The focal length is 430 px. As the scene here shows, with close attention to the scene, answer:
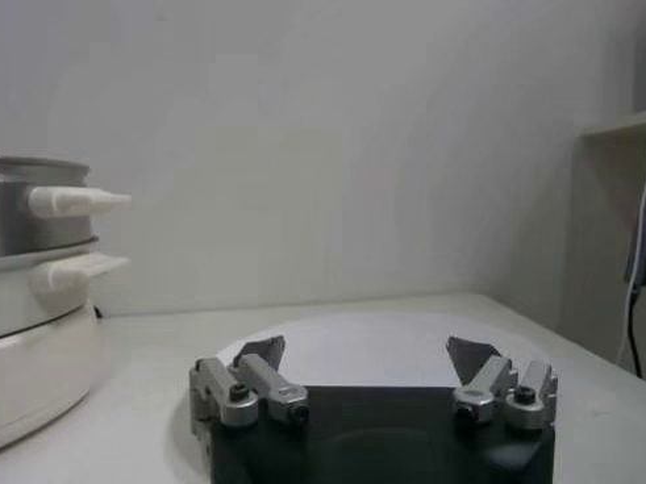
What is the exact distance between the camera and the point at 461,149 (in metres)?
0.732

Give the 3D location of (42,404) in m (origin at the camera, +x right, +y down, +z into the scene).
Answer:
(-0.224, 0.130, 0.356)

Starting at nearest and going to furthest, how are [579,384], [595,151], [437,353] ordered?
[579,384], [437,353], [595,151]

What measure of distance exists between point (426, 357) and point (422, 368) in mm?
29

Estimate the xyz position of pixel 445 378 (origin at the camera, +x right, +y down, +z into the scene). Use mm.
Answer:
(122, 135, 419)

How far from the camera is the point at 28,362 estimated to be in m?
0.344

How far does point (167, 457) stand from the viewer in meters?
0.322

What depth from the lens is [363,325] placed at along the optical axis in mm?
586

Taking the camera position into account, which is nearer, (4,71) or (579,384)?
(579,384)

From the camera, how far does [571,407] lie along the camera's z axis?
347 mm

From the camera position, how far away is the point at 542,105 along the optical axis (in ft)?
2.407

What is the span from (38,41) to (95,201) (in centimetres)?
47.0

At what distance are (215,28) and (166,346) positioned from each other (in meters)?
0.487

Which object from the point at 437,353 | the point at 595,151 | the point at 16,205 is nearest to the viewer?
the point at 16,205

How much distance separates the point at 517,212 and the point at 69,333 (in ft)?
2.263

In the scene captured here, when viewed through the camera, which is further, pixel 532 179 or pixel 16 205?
pixel 532 179

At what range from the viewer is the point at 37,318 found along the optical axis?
1.166 ft

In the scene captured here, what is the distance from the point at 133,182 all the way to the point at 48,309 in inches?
14.86

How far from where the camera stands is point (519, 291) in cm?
76.7

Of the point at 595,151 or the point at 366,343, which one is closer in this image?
the point at 366,343

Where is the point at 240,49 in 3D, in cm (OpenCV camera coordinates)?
(-13.1, -30.6, 69.1)

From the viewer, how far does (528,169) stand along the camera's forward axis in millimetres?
744

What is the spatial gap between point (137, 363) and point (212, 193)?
30.1cm
